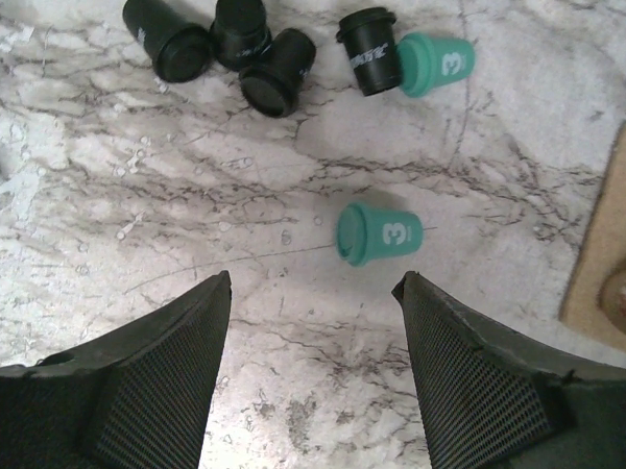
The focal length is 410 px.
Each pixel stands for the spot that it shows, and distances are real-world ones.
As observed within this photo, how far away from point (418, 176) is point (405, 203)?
0.065ft

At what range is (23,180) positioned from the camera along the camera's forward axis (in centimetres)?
22.5

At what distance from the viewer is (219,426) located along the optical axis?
232 millimetres

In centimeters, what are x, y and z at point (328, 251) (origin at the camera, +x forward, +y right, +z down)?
(24.7, 0.9, 1.0)

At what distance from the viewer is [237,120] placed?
0.24 m

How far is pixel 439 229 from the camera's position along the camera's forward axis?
0.845 ft

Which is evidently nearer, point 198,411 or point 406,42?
point 198,411

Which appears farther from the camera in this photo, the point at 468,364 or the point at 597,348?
the point at 597,348

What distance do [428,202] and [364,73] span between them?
3.44 inches

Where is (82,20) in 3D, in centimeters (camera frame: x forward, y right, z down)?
(23.4, -13.1, -12.2)

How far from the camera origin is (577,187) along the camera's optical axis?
0.896 feet

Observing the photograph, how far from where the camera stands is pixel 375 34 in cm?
22.6

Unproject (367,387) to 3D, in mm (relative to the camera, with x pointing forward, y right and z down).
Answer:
(246, 33, 92)

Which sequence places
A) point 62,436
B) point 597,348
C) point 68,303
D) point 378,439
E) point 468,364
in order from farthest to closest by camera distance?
point 597,348, point 378,439, point 68,303, point 468,364, point 62,436

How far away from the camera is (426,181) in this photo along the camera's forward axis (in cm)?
25.8

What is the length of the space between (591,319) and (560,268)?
3.7 centimetres

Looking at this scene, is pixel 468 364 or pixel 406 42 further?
pixel 406 42

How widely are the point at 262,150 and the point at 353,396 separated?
15.7 cm

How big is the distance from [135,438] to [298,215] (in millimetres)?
180

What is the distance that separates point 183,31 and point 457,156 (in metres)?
0.18

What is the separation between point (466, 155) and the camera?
26.3cm

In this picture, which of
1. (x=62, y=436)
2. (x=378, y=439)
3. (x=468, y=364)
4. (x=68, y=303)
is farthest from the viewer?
(x=378, y=439)

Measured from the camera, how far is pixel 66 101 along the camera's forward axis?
0.23m
